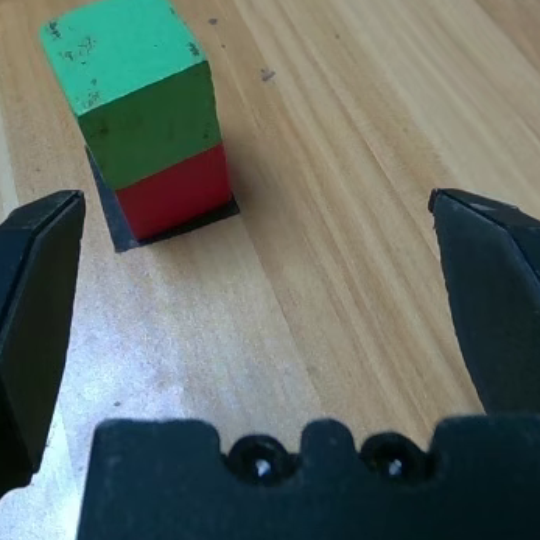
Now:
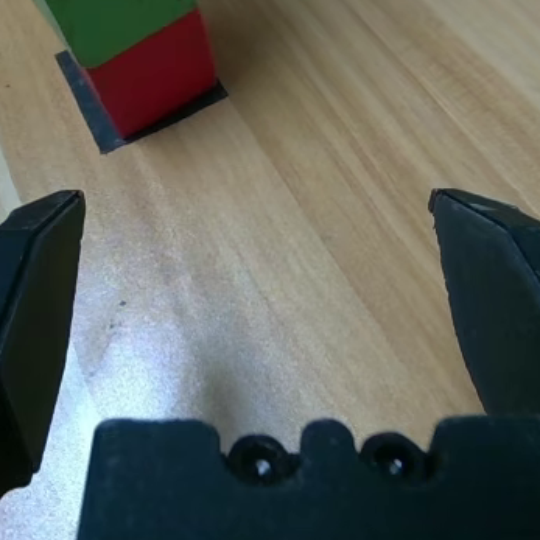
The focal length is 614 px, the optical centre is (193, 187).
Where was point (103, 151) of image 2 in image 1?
[118, 250]
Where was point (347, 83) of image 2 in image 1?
[351, 217]
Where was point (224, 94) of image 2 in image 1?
[236, 210]
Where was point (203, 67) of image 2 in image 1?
[219, 187]
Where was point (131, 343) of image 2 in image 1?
hidden
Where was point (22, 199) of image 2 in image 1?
hidden
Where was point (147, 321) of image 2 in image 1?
hidden
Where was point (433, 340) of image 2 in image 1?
hidden
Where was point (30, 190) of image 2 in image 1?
hidden
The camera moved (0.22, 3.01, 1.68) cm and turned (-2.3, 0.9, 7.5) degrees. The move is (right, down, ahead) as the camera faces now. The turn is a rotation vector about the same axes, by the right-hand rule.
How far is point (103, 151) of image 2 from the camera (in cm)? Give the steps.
In image 1: (118, 250)
Lens distortion: small
Corrected for the turn = (118, 250) rotated by (2.3, -0.9, -7.5) degrees = (116, 235)
Disparity in y = 235 - 151 = 84 px
Pixels from centre = 235 - 187 = 48 px
Depth = (focal length * move down - pixels from centre * move ahead) / disparity = (614 * 3.01 - 48 * 1.68) / 84 = (1848.14 - 80.64) / 84 = 1767.5 / 84 = 21.0 cm
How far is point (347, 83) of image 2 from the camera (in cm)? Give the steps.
In image 1: (351, 217)
Lens distortion: small
Corrected for the turn = (351, 217) rotated by (2.3, -0.9, -7.5) degrees = (342, 172)
Disparity in y = 172 - 83 = 89 px
Pixels from centre = 172 - 187 = -15 px
Depth = (focal length * move down - pixels from centre * move ahead) / disparity = (614 * 3.01 - (-15) * 1.68) / 89 = (1848.14 - (-25.2)) / 89 = 1873.34 / 89 = 21.0 cm
